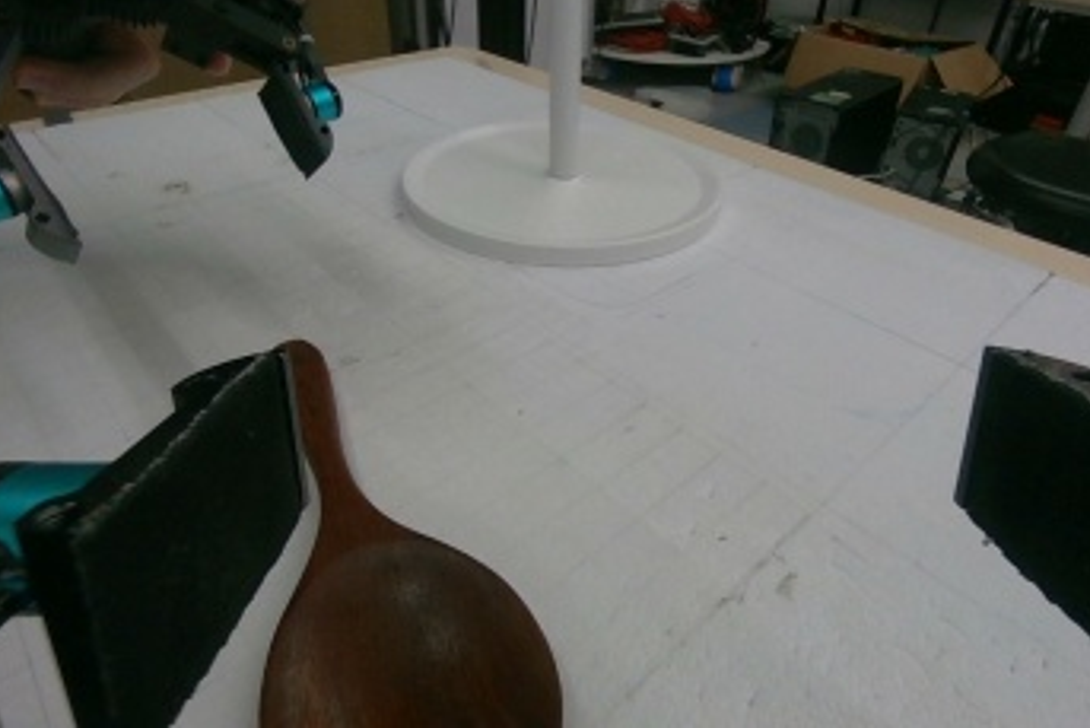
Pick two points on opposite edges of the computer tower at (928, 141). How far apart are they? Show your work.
Real span ≈ 14.0 cm
Opposite edges: (893, 126), (951, 151)
Apparent span = √((951 - 893)² + (151 - 126)²) = 63 px
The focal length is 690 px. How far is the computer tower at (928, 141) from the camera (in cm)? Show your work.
Depth = focal length × real span / apparent span = 690 × 14.0 / 63 = 153.3 cm
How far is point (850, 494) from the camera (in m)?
0.251
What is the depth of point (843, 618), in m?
0.210
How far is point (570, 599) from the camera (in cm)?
21.4
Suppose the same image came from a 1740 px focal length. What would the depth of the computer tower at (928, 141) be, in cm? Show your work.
Depth = focal length × real span / apparent span = 1740 × 14.0 / 63 = 386.7 cm
